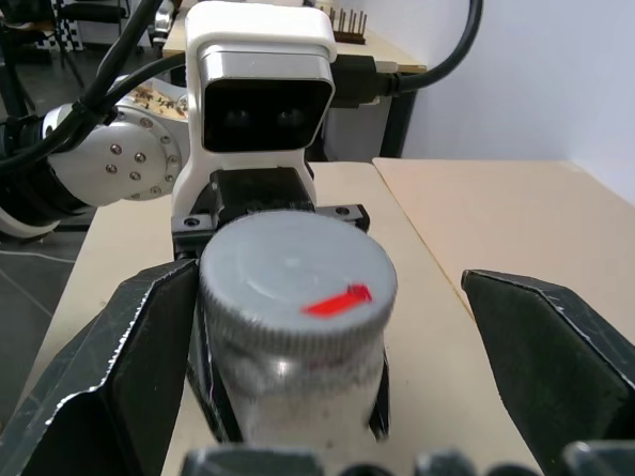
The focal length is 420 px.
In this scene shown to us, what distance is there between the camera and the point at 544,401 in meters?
0.07

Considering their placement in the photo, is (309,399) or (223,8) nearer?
(309,399)

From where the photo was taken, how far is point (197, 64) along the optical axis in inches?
5.10

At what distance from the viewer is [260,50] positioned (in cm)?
12.5

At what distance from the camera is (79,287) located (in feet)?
1.24

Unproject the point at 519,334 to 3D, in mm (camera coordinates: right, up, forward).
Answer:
(39, -19, 82)

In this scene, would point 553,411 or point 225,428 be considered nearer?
point 553,411

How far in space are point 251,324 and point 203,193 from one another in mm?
103

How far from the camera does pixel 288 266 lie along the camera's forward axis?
95 mm

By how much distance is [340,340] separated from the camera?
83mm

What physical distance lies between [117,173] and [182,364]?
0.17 metres

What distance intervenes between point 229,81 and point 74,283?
0.34 m

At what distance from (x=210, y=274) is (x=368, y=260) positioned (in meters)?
0.04

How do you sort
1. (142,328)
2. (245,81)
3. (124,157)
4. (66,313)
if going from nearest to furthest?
1. (142,328)
2. (245,81)
3. (124,157)
4. (66,313)

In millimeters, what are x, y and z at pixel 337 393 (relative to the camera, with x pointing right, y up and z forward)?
(4, -33, 90)

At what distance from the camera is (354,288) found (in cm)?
9.3

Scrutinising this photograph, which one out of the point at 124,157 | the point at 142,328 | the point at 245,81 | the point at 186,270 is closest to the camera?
the point at 142,328

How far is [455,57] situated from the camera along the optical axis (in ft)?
0.53

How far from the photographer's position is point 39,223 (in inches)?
9.61

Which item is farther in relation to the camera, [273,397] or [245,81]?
[245,81]

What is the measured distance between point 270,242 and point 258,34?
0.214 feet

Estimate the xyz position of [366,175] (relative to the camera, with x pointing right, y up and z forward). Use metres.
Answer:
(0.074, 0.096, 0.654)

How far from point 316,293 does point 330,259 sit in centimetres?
1.2
